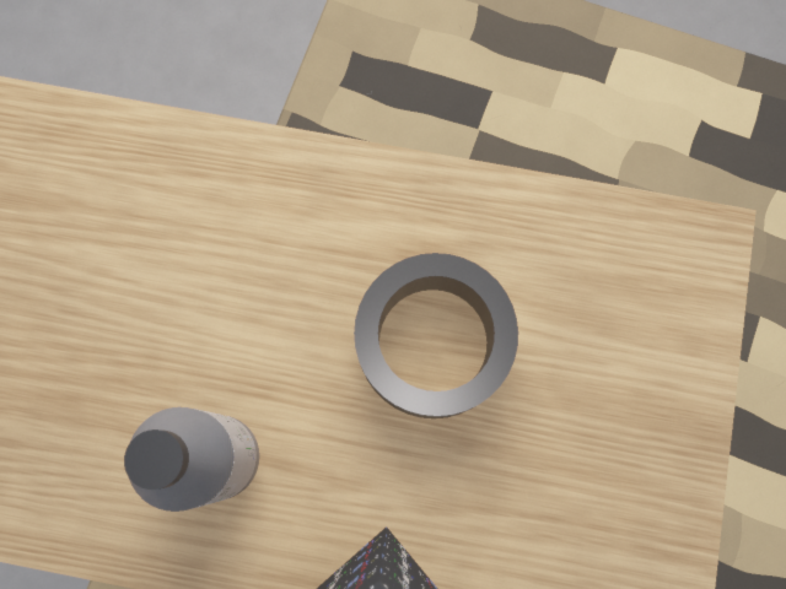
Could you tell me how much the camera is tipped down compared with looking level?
79 deg
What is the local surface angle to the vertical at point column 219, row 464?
28 deg
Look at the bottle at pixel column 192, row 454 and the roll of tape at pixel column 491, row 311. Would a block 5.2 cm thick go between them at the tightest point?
yep
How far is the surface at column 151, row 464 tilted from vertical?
90 deg
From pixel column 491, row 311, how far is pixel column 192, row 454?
21.2 cm
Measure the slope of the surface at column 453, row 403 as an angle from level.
0 deg
